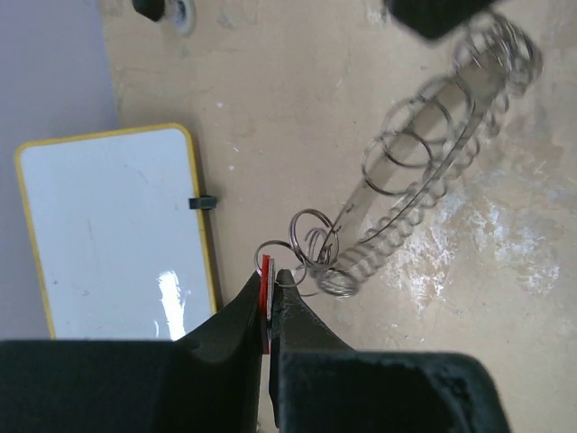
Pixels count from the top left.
> What's the depth to point (274, 286) (millimetres)?
119 millimeters
> At what distance from the camera does point (491, 367) appear (millimetres)?
272 millimeters
> Need depth of point (497, 382) from the camera. [millimetres]
271 millimeters
> Out of point (309, 146) and point (103, 32), which is closer in?
Point (309, 146)
> Need to know if point (468, 157) is further from the camera than point (416, 326).
No
> What distance is there between point (416, 326) and point (309, 146) (millimetres)?
188 millimeters
> Using depth, how far is point (497, 382) from point (274, 286) (millimetres)?
248 millimeters
